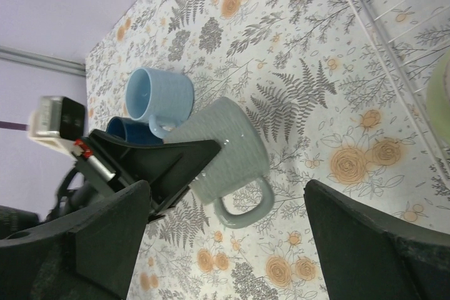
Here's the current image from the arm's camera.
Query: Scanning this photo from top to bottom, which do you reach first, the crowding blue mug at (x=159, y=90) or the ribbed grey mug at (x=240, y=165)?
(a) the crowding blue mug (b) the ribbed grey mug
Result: a
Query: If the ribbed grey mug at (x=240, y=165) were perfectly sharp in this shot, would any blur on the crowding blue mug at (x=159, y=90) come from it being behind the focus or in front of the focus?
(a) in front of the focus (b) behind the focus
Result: b
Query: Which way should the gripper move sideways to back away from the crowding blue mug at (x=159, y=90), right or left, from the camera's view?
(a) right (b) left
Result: a
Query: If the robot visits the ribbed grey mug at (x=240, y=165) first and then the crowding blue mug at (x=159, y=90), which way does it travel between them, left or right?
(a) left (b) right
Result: a
